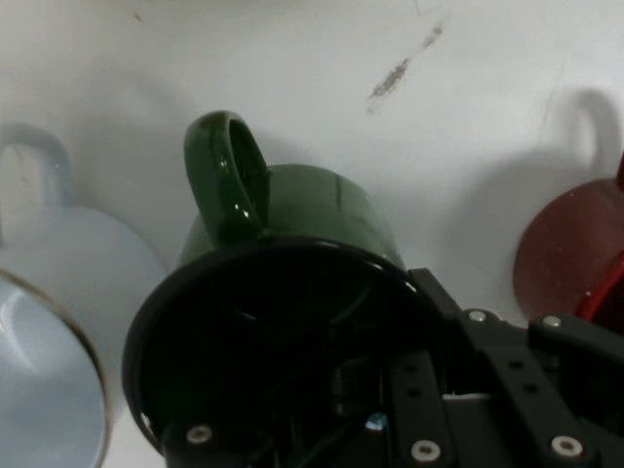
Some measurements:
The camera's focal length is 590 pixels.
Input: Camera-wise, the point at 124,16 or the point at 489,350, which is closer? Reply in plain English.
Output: It looks like the point at 489,350 is nearer.
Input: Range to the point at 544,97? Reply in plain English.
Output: It's about 26.5 centimeters away.
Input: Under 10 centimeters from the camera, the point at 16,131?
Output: no
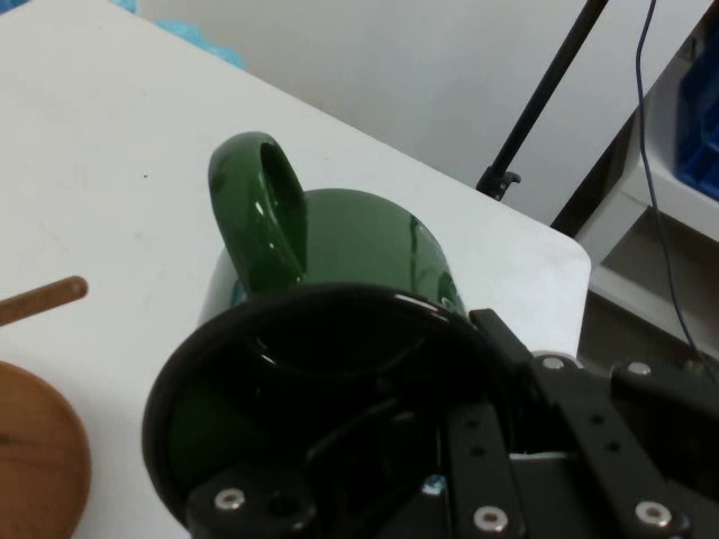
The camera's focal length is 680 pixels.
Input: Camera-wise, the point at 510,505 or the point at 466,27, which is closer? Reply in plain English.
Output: It looks like the point at 510,505 is nearer.
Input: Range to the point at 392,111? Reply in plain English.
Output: It's about 108.0 centimeters away.
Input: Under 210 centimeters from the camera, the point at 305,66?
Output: yes
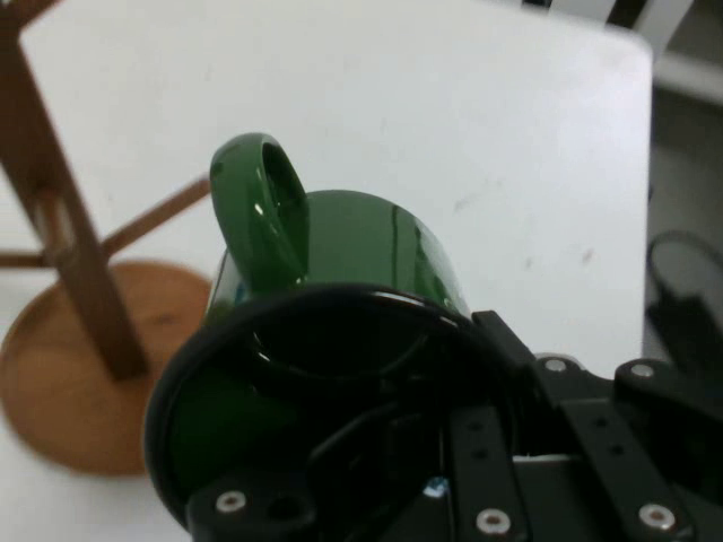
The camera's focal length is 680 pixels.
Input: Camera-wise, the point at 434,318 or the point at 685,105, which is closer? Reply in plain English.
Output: It looks like the point at 434,318 is nearer.
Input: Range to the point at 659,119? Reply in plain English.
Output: It's about 174.3 centimeters away.
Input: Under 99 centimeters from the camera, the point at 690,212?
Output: no
